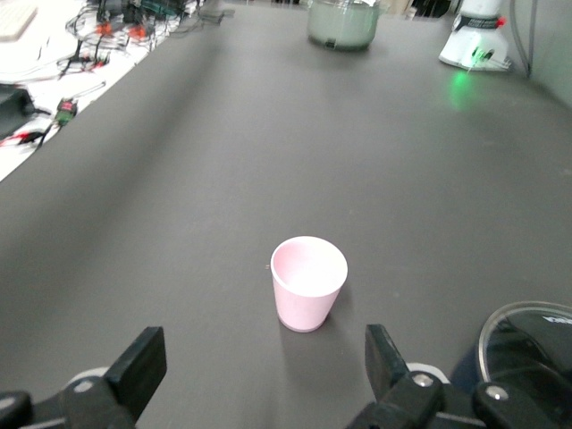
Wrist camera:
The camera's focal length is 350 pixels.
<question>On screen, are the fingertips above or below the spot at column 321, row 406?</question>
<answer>above</answer>
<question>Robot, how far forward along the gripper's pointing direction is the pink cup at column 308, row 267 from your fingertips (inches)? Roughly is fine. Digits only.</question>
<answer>8</answer>
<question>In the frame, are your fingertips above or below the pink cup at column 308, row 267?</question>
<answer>below</answer>
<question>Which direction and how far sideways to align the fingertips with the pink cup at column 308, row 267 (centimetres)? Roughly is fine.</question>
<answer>3 right</answer>
